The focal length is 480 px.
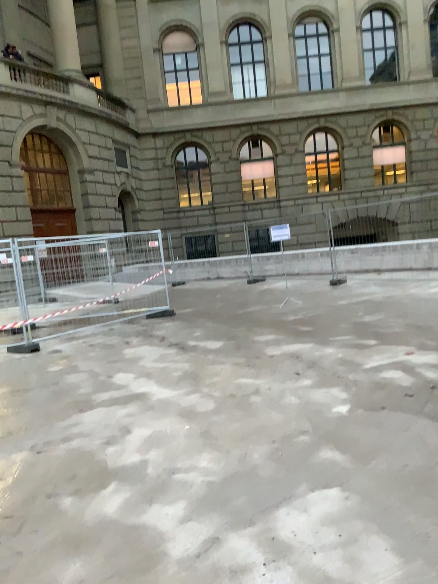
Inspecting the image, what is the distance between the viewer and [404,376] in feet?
14.9

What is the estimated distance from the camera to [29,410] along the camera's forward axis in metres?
4.90

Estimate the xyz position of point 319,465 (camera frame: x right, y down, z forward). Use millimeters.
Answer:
(633, 1123, 3023)

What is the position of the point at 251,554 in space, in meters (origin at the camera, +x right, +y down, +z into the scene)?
(0.15, 1.23, 2.21)

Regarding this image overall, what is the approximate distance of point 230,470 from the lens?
10.2 feet

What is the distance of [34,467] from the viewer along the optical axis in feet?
11.5

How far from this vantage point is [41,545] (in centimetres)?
248

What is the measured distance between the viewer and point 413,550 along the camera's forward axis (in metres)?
2.14

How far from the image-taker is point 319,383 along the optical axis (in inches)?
184

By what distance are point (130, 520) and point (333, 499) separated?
110cm

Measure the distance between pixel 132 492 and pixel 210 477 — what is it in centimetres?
48

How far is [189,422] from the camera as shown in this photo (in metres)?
4.06

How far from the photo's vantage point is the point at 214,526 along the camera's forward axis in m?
2.47

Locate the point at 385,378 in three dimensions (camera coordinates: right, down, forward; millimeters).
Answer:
(1572, 874, 4543)

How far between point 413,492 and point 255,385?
2382mm
